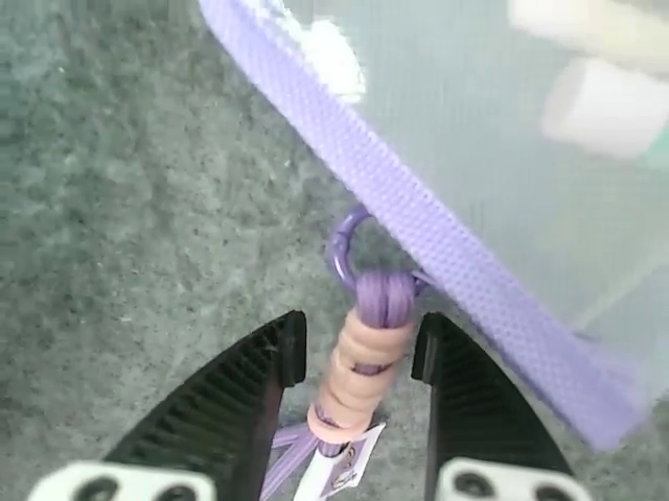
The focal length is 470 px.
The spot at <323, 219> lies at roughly 137mm from the camera.
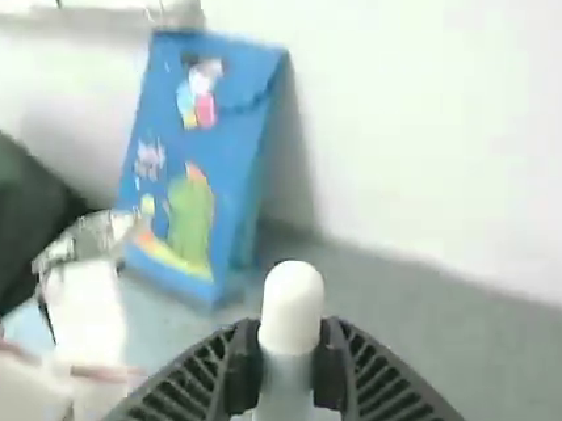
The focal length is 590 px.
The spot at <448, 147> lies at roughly 530mm from the camera.
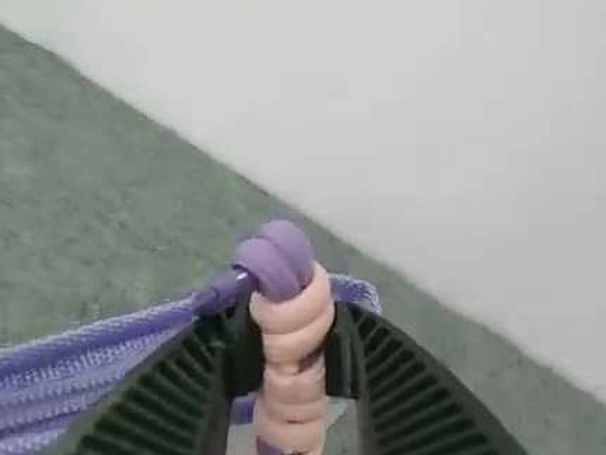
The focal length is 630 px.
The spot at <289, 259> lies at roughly 111mm from the camera.
